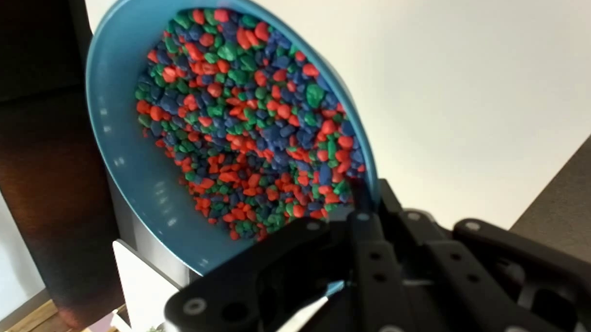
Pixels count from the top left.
Based on this photo, what's the distance between the surface at x=505, y=133 and the surface at x=116, y=97 (cm)?
35.8 cm
Give me the depth of the surface at x=190, y=117. (in cm)
20.7 cm
how far apart the surface at x=463, y=134 and the surface at x=437, y=324
(in cm)
35.0 cm
If I'm looking through this camera, how far away is the surface at x=116, y=97 (cm)?
20.7 cm
What is the true 3D distance from the surface at x=217, y=108 to the surface at x=190, y=117 (cm)?
2.1 cm
Say the depth of the surface at x=463, y=134. (in cm)
38.9 cm
